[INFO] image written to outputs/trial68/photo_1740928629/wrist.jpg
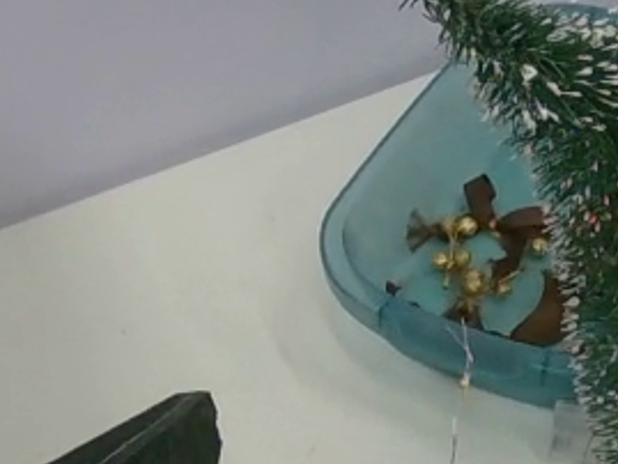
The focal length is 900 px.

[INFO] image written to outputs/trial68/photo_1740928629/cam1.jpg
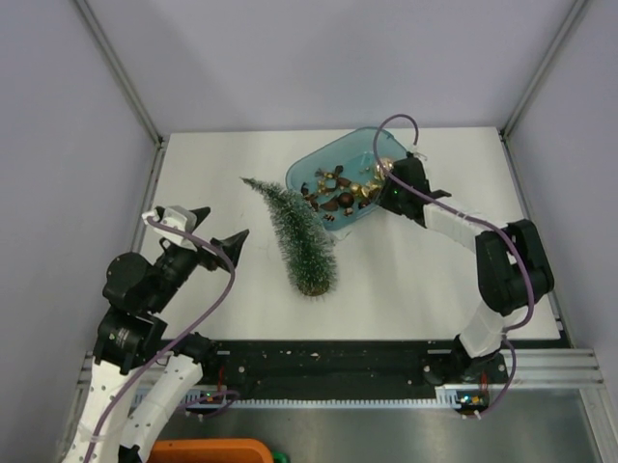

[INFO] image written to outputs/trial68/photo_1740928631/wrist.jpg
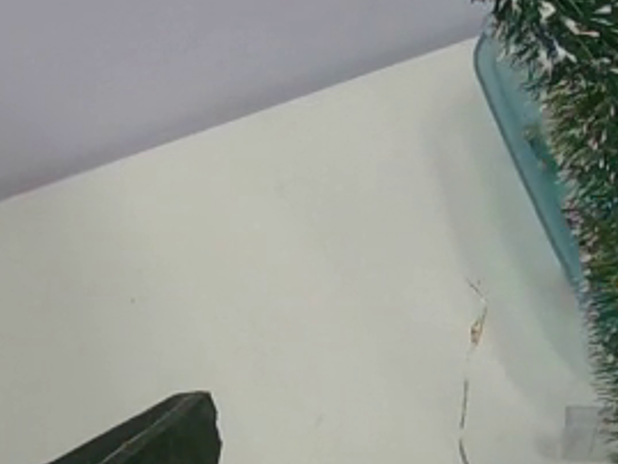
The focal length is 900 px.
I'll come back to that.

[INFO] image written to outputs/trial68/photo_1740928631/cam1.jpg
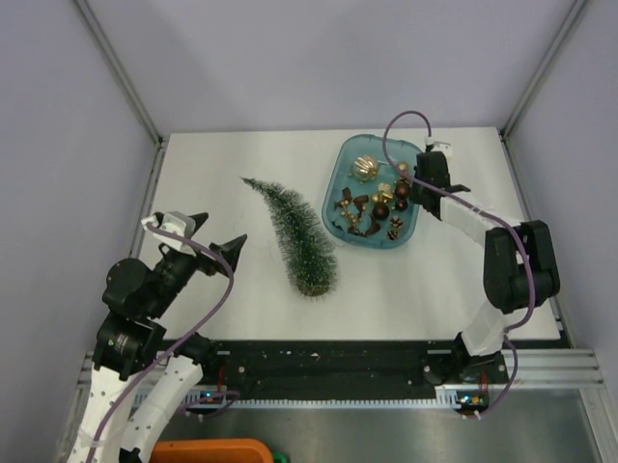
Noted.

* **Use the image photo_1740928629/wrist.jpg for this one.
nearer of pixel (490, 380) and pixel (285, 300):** pixel (490, 380)
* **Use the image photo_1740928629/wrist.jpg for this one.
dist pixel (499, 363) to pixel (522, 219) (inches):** 7.2
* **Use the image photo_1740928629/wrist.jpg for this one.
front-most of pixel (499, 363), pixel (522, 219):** pixel (499, 363)
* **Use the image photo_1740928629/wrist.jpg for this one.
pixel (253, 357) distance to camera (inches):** 24.4
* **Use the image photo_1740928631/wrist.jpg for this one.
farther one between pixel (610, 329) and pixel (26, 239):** pixel (26, 239)
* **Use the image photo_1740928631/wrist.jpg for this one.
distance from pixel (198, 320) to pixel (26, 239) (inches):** 6.6
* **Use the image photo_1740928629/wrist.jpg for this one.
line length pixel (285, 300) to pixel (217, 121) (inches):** 8.0
